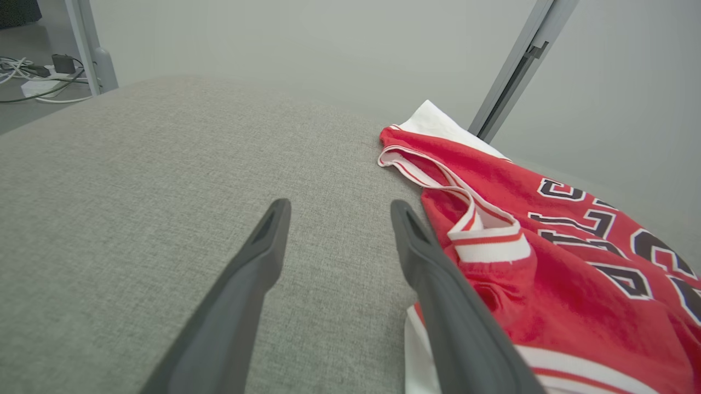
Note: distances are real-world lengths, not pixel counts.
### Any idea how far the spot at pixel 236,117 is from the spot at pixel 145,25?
60.4 centimetres

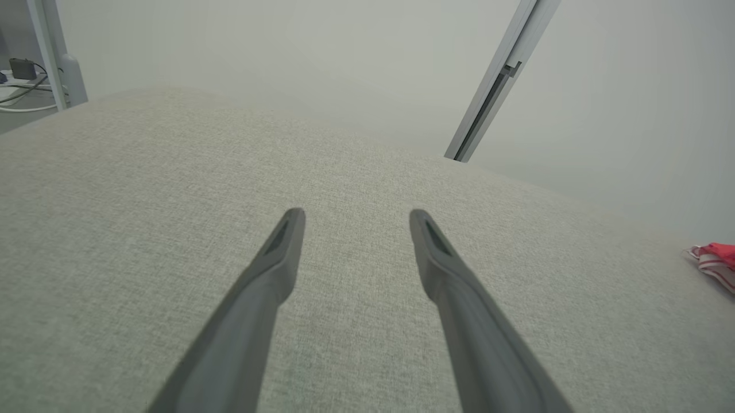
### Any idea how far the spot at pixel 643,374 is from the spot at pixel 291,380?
25.2 centimetres

